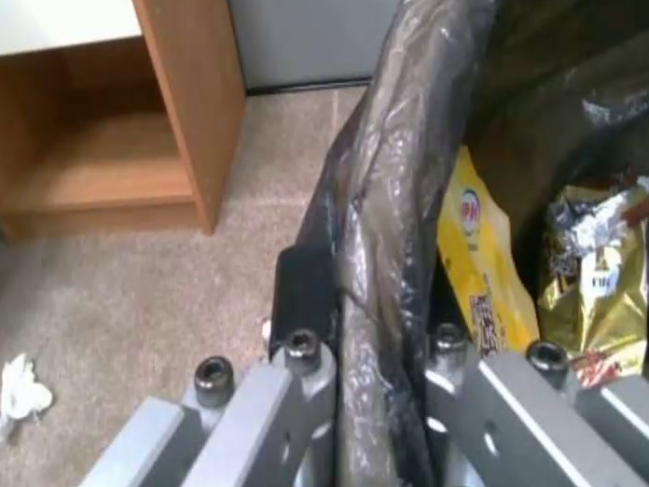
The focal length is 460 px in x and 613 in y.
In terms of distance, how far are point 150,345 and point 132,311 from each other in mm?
66

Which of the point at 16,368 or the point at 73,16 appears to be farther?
the point at 16,368

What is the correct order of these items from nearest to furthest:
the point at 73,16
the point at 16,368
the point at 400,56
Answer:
the point at 400,56
the point at 73,16
the point at 16,368

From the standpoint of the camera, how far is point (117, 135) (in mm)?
872

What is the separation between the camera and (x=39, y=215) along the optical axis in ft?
2.650

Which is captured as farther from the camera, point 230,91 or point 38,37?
point 230,91

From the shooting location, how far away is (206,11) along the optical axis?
0.762 metres

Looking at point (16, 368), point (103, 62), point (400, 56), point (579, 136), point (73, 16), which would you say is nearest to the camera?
point (400, 56)

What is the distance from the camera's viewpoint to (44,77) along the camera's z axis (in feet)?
2.966

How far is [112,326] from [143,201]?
0.540 feet

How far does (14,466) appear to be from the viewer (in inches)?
23.72

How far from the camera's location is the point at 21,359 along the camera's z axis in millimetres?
680

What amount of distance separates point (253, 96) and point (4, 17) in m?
0.491

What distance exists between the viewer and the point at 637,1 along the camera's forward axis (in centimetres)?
16.9

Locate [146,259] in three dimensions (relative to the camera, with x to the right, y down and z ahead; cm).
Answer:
(-30.1, 2.1, 77.1)

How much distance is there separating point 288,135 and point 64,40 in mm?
418

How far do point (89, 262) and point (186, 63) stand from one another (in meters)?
0.317

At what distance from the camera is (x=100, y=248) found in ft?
2.626

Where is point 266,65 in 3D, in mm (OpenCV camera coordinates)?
(-125, -283, 966)

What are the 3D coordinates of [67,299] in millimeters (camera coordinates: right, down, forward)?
(-425, 69, 747)

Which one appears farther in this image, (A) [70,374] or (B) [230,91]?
(B) [230,91]

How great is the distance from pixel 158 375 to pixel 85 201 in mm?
297

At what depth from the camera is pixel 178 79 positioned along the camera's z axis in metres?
0.660
